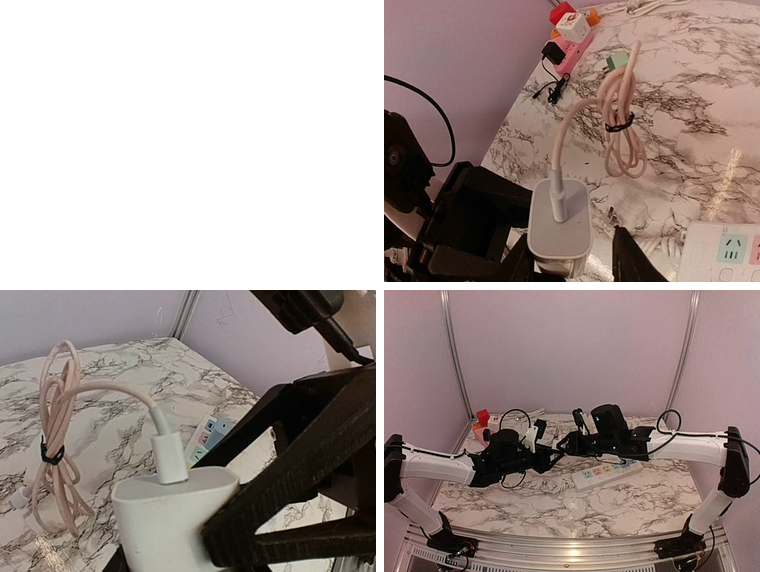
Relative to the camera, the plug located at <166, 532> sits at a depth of 0.070 m.
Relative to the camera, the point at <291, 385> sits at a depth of 0.119 m.
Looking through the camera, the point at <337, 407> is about 0.066 m away.
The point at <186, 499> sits 0.070 m from the camera.
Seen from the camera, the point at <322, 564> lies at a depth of 0.331 m.
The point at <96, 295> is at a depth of 0.500 m.
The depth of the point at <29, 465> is 0.290 m.
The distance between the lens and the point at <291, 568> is 0.311 m.
